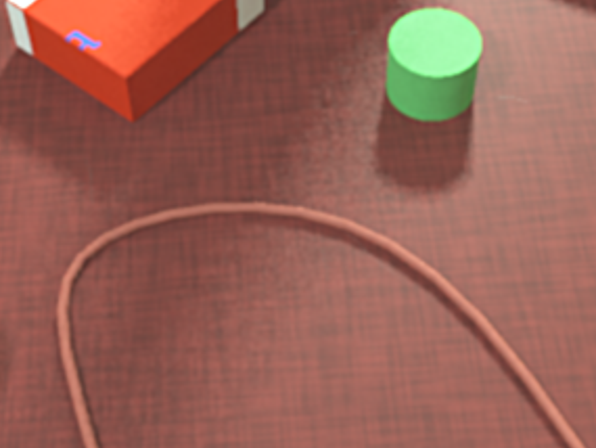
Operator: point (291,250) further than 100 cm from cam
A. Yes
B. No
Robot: B
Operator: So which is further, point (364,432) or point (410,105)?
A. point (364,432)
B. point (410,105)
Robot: B
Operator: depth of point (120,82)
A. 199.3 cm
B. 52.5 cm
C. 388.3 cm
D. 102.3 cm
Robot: B
